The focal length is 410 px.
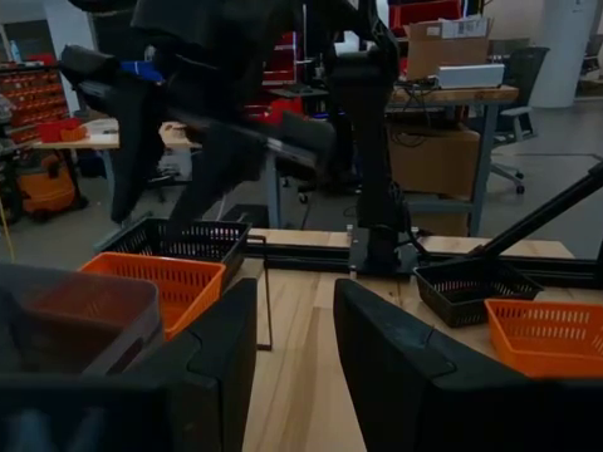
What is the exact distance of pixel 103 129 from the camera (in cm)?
272.2

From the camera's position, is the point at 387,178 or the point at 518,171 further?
the point at 518,171

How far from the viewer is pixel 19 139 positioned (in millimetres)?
3640

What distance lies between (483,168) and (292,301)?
2053 mm

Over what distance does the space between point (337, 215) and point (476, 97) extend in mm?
1405

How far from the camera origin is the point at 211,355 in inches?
2.49

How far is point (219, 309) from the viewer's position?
0.082 meters

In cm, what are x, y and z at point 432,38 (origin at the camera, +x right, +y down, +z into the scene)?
(80.2, -116.0, 258.9)

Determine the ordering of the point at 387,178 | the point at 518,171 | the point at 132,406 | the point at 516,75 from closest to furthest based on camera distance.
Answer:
the point at 132,406, the point at 387,178, the point at 516,75, the point at 518,171

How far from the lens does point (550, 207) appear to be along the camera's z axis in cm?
68.7

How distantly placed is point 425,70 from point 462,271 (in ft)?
7.124

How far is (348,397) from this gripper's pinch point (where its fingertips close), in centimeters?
44.4

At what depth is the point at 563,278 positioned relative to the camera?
2.427 ft

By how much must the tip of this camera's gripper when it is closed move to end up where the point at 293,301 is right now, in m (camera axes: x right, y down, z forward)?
(-0.016, 0.111, 0.593)

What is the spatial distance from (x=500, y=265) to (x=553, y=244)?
0.218 metres

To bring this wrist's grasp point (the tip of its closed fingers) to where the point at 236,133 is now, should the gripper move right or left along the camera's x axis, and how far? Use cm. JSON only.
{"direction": "left", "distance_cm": 3.7}

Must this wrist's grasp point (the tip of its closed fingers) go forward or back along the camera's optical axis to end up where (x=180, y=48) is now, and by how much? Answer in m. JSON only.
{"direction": "forward", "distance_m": 0.115}

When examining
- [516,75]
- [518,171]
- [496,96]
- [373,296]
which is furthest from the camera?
[518,171]

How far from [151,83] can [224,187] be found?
0.253ft

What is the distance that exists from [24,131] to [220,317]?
180.17 inches

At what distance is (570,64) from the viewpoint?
524.5cm

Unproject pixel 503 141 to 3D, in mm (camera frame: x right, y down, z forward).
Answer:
(1766, -747, 3748)

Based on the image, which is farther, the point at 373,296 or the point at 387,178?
the point at 387,178

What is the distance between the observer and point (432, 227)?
2.516 m

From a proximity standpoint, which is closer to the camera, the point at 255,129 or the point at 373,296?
the point at 373,296

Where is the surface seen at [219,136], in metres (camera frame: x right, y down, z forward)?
(-0.048, -0.052, 0.232)

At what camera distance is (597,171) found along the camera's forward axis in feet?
2.159
